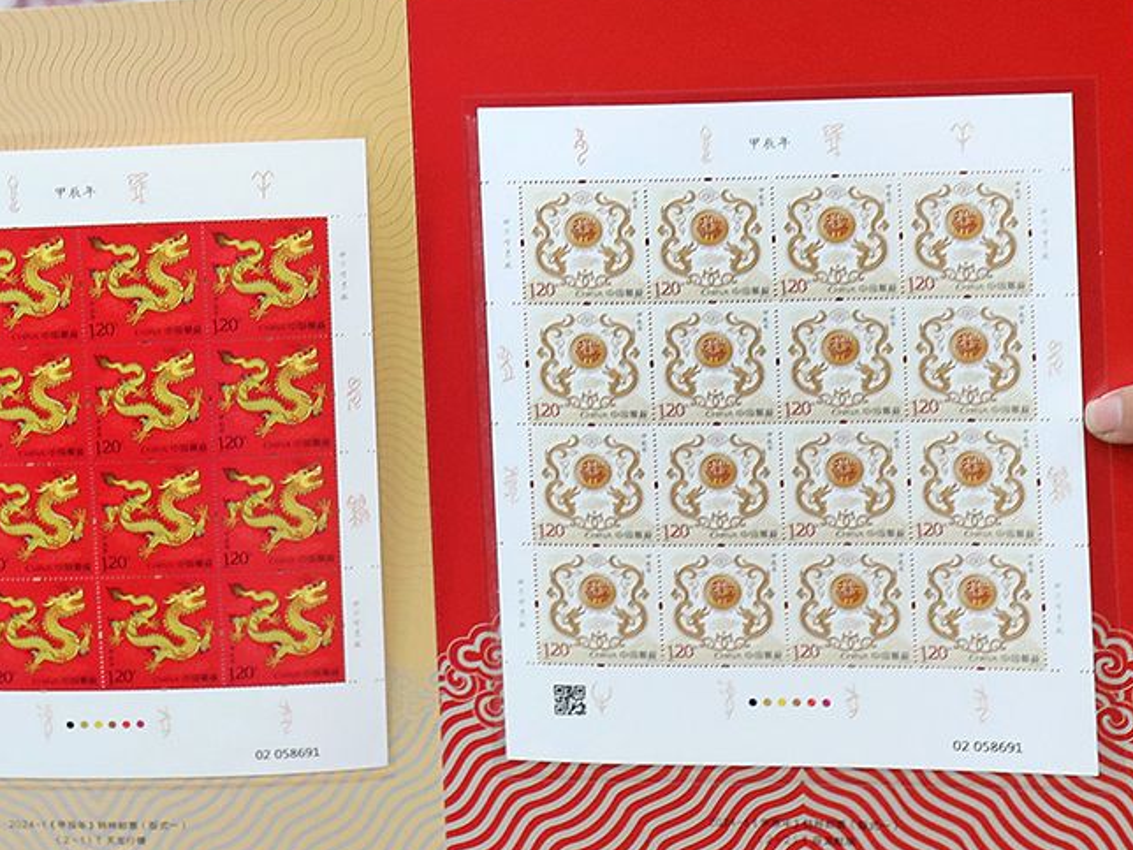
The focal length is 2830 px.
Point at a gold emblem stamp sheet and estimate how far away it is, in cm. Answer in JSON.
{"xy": [789, 432], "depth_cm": 95.8}
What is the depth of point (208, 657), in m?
0.979
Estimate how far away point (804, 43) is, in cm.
94.0
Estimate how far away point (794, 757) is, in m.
0.956
